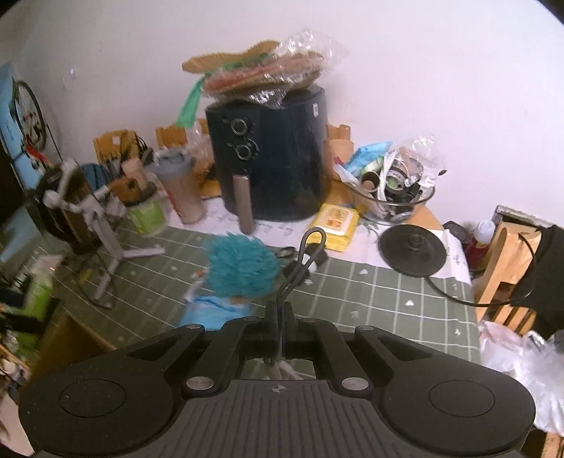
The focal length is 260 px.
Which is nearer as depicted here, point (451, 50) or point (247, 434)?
point (247, 434)

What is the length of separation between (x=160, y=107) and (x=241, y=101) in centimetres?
74.5

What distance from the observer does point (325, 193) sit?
64.7 centimetres

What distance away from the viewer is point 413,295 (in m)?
0.433

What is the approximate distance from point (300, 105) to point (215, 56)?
19.4 centimetres

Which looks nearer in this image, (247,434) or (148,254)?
(247,434)

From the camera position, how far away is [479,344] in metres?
0.333

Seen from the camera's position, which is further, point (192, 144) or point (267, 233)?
point (192, 144)

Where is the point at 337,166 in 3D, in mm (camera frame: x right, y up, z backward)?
(121, 161, -520)

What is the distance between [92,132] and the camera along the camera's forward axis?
125.5 centimetres

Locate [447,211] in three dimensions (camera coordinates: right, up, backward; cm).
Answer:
(57.1, 11.5, -75.9)

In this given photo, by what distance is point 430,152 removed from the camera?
0.529 meters

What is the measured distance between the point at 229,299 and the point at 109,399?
16.57 inches

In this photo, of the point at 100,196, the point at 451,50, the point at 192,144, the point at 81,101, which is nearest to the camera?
the point at 451,50

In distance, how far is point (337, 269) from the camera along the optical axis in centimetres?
50.0

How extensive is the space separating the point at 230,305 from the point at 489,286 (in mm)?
491

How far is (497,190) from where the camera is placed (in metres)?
0.619

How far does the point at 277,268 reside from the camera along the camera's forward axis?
0.456 meters

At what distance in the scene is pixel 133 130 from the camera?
3.653ft

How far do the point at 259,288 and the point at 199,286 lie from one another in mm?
148

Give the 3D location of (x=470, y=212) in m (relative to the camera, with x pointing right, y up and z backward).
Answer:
(0.647, 0.110, -0.716)

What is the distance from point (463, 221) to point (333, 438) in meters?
0.957

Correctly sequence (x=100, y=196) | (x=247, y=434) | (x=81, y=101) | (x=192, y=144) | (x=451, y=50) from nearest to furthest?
(x=247, y=434)
(x=451, y=50)
(x=192, y=144)
(x=100, y=196)
(x=81, y=101)
